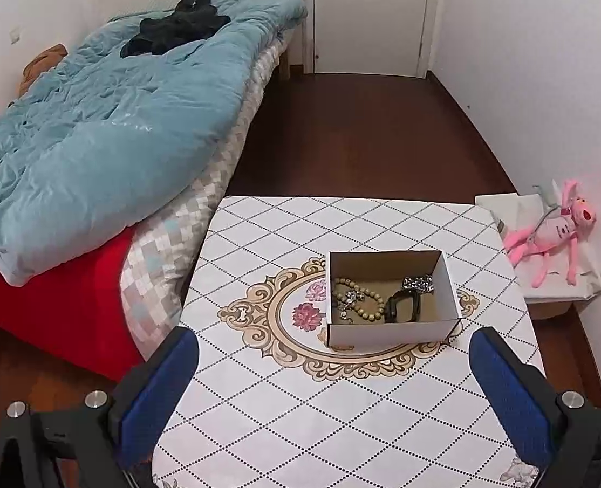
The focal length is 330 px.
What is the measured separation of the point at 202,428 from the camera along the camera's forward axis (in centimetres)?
38.2

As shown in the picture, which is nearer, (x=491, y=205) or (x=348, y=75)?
(x=491, y=205)

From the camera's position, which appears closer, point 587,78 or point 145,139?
point 145,139

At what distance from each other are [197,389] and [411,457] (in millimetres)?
300

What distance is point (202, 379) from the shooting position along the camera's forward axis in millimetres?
430

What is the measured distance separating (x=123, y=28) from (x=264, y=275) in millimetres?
1863

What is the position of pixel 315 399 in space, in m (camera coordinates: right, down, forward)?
(0.016, 0.207, 0.408)

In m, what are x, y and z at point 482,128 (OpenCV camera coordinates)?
(0.939, -0.602, 1.465)

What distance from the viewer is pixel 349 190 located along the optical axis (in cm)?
136.1

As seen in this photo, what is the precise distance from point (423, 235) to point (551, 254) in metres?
0.617

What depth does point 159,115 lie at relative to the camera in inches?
24.35

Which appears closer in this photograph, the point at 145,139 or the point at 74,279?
the point at 74,279

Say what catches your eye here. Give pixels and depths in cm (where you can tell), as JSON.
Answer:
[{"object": "cardboard box", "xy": [391, 301], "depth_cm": 46.1}, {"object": "bed", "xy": [113, 147], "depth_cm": 53.4}, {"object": "bead bracelet", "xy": [356, 303]}, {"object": "silvery chain", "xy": [418, 282]}]

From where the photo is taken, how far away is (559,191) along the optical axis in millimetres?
857

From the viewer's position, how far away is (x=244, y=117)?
94.2 centimetres

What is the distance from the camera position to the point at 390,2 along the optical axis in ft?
5.775

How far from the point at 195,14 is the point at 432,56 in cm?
169.9

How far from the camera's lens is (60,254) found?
45.1cm
